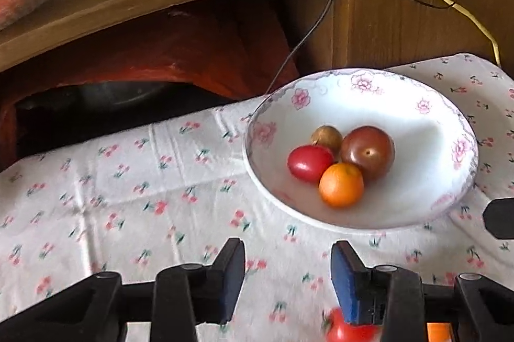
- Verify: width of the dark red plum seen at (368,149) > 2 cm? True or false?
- True
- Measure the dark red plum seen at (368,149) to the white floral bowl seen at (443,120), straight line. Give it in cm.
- Around 8.5 cm
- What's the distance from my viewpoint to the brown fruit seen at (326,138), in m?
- Around 0.285 m
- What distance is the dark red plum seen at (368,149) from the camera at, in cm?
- Around 25.7 cm
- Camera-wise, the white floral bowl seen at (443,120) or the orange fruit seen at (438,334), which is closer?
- The orange fruit
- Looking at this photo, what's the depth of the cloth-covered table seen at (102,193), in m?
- Around 0.281 m
